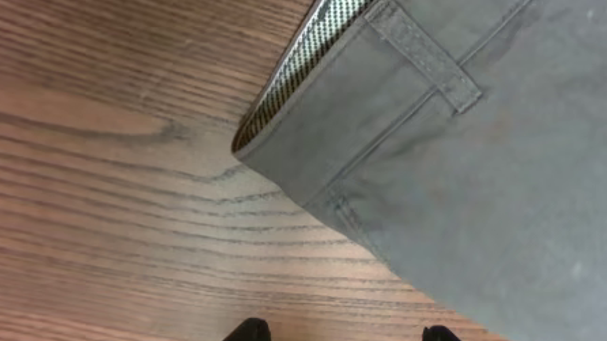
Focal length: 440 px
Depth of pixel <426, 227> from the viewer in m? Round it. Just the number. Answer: 0.20
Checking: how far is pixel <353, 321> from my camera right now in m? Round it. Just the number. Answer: 0.22
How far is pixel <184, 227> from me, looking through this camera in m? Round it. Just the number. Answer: 0.20
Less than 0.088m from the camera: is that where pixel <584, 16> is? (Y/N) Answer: N
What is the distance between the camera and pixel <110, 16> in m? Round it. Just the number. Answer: 0.16
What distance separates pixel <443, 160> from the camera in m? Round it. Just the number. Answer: 0.18
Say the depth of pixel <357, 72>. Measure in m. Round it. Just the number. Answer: 0.17
